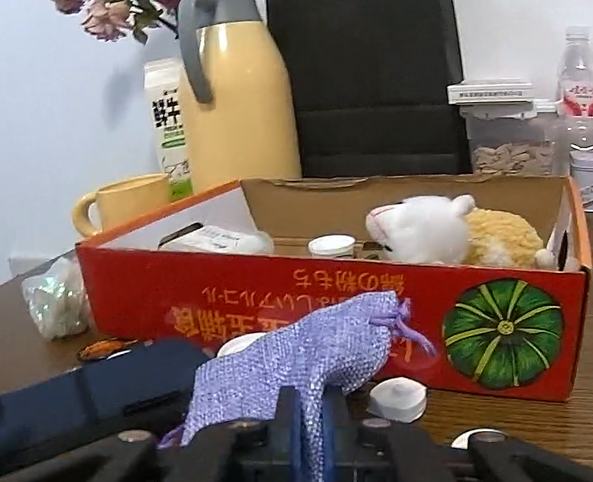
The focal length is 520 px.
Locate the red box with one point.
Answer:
[413, 328]

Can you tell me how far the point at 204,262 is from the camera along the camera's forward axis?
295mm

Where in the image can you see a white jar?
[330, 249]

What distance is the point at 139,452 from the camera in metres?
0.079

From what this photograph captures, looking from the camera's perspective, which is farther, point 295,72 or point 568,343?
point 295,72

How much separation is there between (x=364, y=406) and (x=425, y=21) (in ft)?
1.634

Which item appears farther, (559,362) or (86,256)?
(86,256)

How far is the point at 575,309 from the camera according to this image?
0.210m

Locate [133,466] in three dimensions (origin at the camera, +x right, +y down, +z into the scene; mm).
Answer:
(-27, 36, 75)

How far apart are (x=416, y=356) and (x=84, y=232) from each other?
530 mm

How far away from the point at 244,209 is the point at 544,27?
18.94 inches

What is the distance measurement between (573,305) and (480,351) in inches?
2.02

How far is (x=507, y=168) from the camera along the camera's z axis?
1.901ft

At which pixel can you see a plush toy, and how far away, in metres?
(448, 230), 0.293 metres

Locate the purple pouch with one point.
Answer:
(300, 366)

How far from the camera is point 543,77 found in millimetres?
640

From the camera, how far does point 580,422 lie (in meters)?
0.212

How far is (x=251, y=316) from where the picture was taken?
0.294 m

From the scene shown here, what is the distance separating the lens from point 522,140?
1.862ft

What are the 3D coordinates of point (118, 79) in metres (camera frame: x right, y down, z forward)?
(-0.361, -0.330, 0.978)

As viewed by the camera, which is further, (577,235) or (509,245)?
(509,245)
